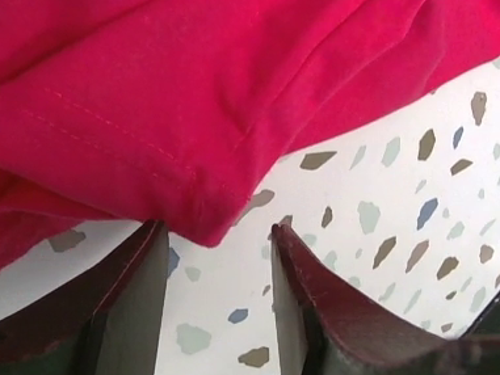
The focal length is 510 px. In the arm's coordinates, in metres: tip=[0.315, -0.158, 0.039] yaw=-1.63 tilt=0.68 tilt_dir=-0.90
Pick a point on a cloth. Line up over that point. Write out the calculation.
Cloth: pixel (78, 24)
Going straight down, the gripper lands at: (206, 220)
Offset right in the picture ≈ -0.030 m
Offset up in the picture ≈ 0.059 m
Picture right, in the arm's axes = (cos(yaw), sin(yaw)) = (cos(-1.63), sin(-1.63)) = (-0.059, -0.998)
Picture up, in the arm's axes = (-sin(yaw), cos(yaw)) = (0.998, -0.059)
Move = offset right · picture right + offset up · picture up = -0.030 · (-0.059, -0.998) + 0.059 · (0.998, -0.059) = (0.061, 0.026) m
Target = tip + move = (0.315, -0.158) + (0.061, 0.026) = (0.376, -0.132) m
Length of the move = √(0.061² + 0.026²) = 0.066 m
Lined up before moving (within 0.02 m)? 0.066 ≥ 0.02, so no
